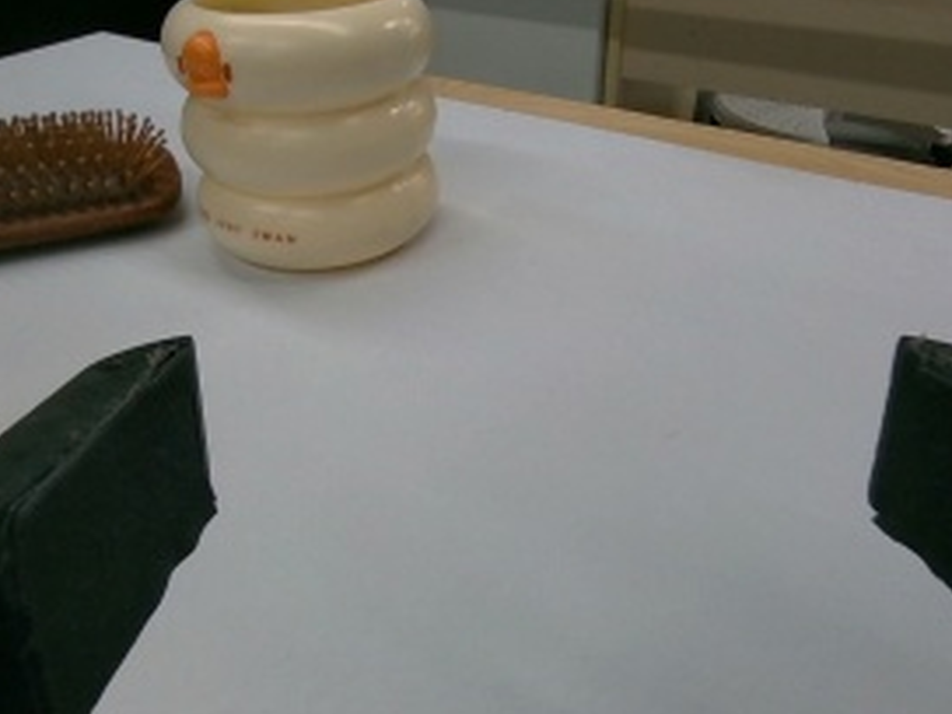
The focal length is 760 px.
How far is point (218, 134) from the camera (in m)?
0.282
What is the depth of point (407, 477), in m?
0.216
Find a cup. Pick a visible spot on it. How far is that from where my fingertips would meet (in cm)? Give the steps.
Where the fingertips would meet: pixel (530, 379), depth ~ 11.2 cm
Cup: pixel (299, 47), depth ~ 25.7 cm
Ahead = object depth - fingertip depth = 25.7 - 11.2 = 14.5 cm
Right of the fingertips ~ -6.7 cm
Down from the fingertips ~ -10.2 cm
Distance = sqrt(ahead**2 + right**2 + down**2) = sqrt(14.5**2 + (-6.7)**2 + (-10.2)**2) = 19.0 cm
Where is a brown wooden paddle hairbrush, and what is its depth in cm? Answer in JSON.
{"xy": [26, 180], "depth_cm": 33.6}
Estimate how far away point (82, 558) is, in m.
0.068
